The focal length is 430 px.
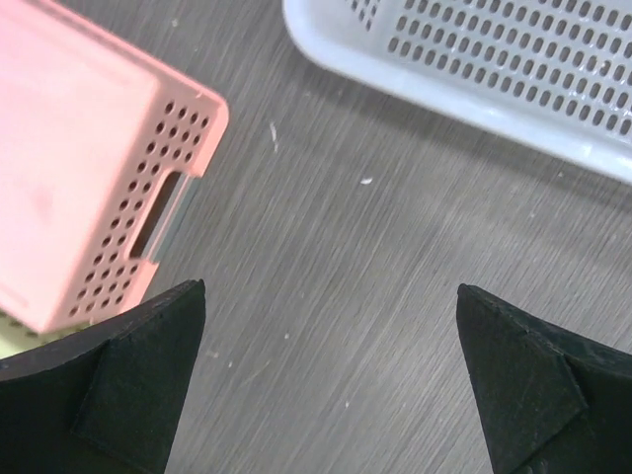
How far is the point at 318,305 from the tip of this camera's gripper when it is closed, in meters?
0.195

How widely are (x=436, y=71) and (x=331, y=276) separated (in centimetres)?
17.2

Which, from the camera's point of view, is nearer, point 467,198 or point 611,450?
point 611,450

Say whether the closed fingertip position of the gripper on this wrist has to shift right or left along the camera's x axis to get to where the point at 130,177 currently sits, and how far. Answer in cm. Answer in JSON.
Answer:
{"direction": "left", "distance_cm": 12.8}

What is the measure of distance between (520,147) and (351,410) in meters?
0.240

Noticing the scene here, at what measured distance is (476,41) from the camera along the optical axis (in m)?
0.301

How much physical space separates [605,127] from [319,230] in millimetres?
218

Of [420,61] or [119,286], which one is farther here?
[119,286]

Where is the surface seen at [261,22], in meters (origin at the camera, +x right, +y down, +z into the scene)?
(-0.042, -0.166, 0.333)

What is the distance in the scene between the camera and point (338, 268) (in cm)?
33.5

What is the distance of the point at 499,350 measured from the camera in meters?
0.107

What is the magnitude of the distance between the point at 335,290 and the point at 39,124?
232mm

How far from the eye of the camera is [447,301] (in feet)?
1.049

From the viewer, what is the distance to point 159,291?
36.8cm

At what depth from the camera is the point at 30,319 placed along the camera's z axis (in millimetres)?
297

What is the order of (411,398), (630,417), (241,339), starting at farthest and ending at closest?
1. (241,339)
2. (411,398)
3. (630,417)

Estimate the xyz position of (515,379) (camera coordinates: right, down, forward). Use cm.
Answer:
(4.7, 3.3, 9.7)

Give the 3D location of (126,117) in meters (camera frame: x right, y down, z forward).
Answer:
(-0.118, -0.075, 0.272)

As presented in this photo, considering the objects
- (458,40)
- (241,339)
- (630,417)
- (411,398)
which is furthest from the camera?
(241,339)

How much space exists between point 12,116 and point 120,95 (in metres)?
0.079

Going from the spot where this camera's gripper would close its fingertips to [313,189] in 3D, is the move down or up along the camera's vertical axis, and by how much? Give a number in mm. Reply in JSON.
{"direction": "up", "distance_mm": 56}

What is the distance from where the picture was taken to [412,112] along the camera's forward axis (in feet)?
1.033

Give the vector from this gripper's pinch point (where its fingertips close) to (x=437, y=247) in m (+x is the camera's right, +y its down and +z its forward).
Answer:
(0.087, -0.011, 0.169)

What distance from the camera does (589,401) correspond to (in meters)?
0.068

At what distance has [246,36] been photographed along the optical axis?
33.6 centimetres

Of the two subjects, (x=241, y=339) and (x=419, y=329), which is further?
(x=241, y=339)

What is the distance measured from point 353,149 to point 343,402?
0.201m
